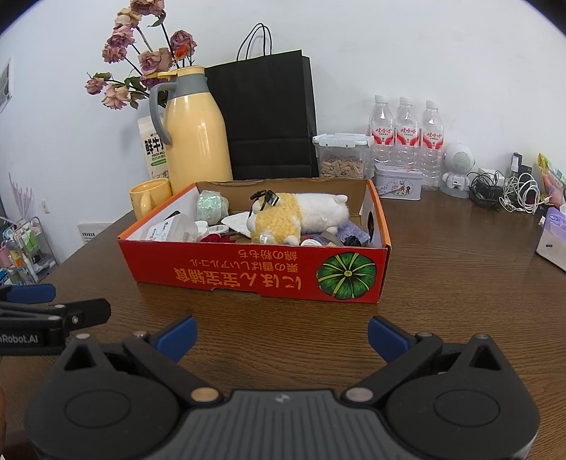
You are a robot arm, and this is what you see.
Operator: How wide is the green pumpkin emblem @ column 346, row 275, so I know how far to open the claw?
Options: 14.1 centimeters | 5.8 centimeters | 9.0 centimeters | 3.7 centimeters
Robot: 5.8 centimeters
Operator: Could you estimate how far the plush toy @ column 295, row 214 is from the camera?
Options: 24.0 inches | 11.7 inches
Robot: 11.7 inches
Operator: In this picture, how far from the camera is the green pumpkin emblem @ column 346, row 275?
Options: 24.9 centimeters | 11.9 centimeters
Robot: 24.9 centimeters
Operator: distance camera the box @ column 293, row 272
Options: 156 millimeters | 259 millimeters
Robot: 259 millimeters
